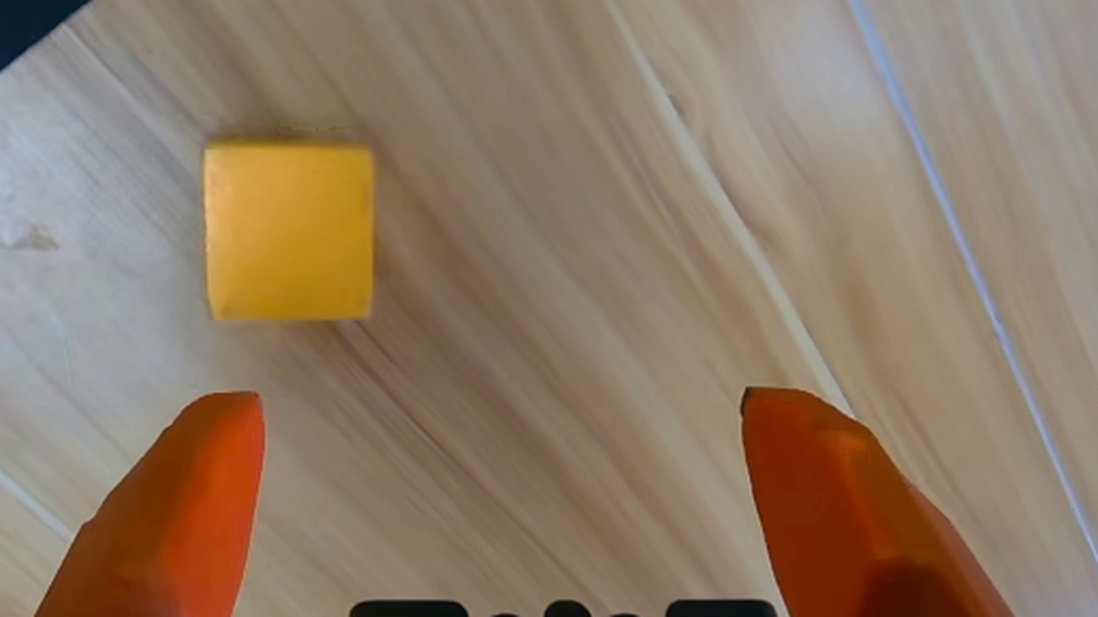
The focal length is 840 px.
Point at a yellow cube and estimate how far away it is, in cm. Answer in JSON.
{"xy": [289, 206], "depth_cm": 19.3}
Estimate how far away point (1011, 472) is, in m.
0.34
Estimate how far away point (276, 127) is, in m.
0.22
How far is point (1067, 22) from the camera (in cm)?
27.9
